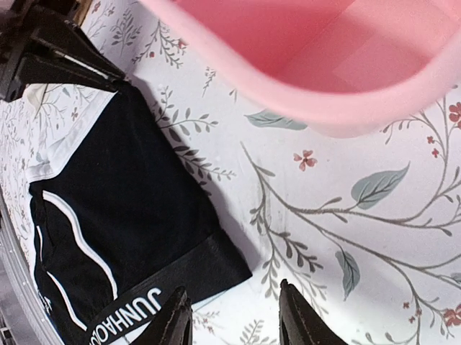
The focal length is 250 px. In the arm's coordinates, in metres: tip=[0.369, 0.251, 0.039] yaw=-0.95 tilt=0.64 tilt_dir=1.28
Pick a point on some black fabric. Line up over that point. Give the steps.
Black fabric: pixel (142, 212)
Going straight down, the gripper lands at: (261, 269)
Gap right in the image: about -0.081 m
Gap up in the image: about 0.029 m
Image right, in the arm's axes = (cos(yaw), sin(yaw)) = (cos(-0.95), sin(-0.95)) = (0.582, -0.813)
Image up, in the arm's axes = (-sin(yaw), cos(yaw)) = (0.813, 0.582)
Move = gap right * image right + gap up * image up = -0.081 * (0.582, -0.813) + 0.029 * (0.813, 0.582) = (-0.024, 0.083) m
Goal = tip + move = (0.369, 0.251) + (-0.024, 0.083) = (0.345, 0.334) m
Distance to move = sqrt((-0.024)^2 + 0.083^2) = 0.086 m
Already lined up (within 0.02 m)? 0.086 >= 0.02, so no
